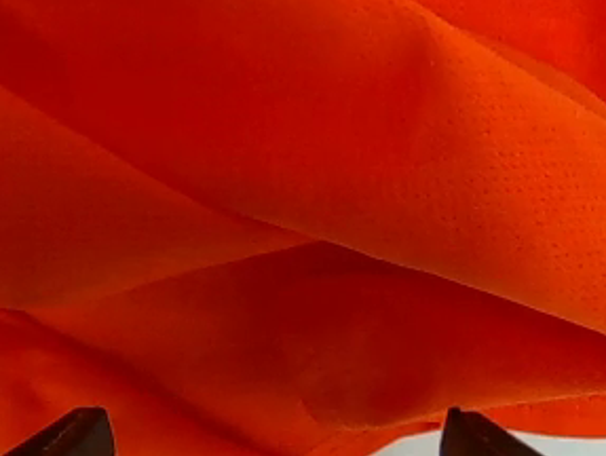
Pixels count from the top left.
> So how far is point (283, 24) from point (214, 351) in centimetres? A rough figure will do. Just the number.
8
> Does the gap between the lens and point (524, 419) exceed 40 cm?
no
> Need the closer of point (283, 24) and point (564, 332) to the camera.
point (283, 24)
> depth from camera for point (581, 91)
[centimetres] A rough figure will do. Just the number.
19
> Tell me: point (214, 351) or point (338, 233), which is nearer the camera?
point (338, 233)
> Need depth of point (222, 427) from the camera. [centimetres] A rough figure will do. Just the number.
21
